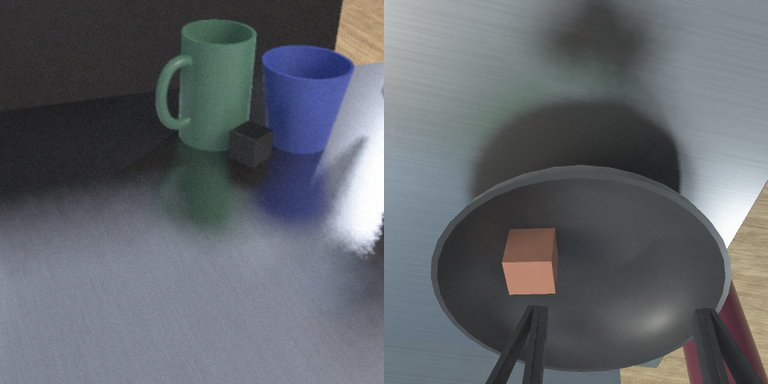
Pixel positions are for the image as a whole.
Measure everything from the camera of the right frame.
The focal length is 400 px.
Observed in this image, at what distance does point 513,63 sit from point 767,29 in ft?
0.346

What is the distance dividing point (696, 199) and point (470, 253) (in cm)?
12.4

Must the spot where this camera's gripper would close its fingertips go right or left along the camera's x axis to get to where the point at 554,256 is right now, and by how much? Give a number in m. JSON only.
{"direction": "left", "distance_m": 0.024}

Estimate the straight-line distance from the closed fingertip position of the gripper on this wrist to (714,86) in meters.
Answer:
0.112

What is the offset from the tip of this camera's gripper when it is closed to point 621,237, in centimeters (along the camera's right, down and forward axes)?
(1.3, -0.9, 11.1)

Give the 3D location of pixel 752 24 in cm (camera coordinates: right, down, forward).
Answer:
(7.1, -6.7, 15.9)

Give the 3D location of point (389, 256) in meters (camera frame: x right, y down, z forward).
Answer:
(-0.110, 0.038, 0.245)

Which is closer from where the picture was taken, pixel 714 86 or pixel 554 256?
pixel 714 86

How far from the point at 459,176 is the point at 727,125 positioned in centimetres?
13.4

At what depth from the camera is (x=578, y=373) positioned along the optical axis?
443 mm

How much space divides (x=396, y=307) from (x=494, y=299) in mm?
80

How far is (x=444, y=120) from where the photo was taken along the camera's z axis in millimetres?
190

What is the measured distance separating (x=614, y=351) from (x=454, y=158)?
0.495ft

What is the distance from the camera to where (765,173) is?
202 mm

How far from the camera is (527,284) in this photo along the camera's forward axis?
8.35 inches

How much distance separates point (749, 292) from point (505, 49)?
1276 mm

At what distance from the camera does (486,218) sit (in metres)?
0.206

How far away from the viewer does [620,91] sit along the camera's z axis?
0.178 meters

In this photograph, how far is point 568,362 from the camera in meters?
0.250

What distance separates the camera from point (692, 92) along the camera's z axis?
0.582ft

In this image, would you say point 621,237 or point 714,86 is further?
point 621,237

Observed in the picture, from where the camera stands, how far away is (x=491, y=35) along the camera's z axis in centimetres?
16.6

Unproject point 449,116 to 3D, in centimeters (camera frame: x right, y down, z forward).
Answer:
(-5.8, -3.5, 18.8)
